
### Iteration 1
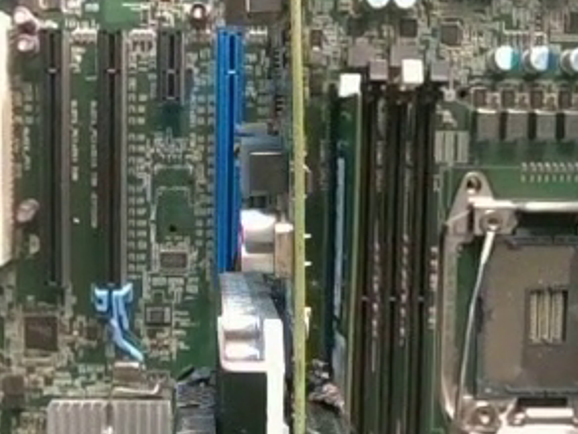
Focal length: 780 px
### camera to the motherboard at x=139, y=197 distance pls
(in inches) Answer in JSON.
{"result_in": 10.8}

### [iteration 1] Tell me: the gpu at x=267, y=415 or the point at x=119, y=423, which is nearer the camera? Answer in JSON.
{"result": "gpu at x=267, y=415"}

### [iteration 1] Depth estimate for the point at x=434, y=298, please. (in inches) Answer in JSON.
{"result_in": 11.4}


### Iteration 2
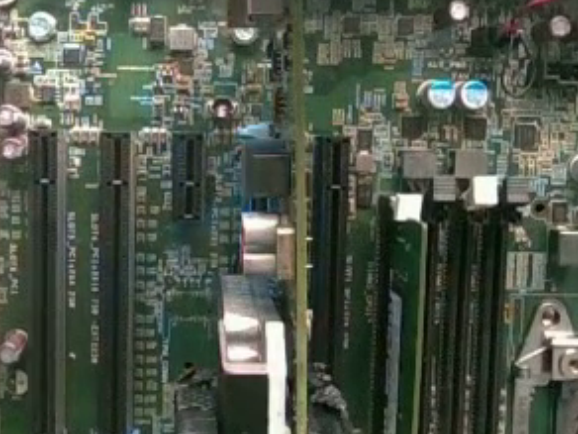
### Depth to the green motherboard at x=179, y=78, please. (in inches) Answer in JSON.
{"result_in": 8.7}

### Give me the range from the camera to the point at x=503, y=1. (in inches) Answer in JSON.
{"result_in": 9.0}

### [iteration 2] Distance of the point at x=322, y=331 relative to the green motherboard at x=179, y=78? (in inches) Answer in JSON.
{"result_in": 3.3}

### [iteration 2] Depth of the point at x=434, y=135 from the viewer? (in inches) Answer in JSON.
{"result_in": 9.1}

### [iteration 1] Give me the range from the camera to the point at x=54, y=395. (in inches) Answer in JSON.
{"result_in": 11.0}

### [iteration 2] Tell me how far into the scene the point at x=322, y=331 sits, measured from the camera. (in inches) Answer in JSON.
{"result_in": 9.2}

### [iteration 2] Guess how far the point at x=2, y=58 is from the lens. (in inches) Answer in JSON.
{"result_in": 8.2}

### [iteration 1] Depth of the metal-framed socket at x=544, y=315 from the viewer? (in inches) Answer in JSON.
{"result_in": 11.6}

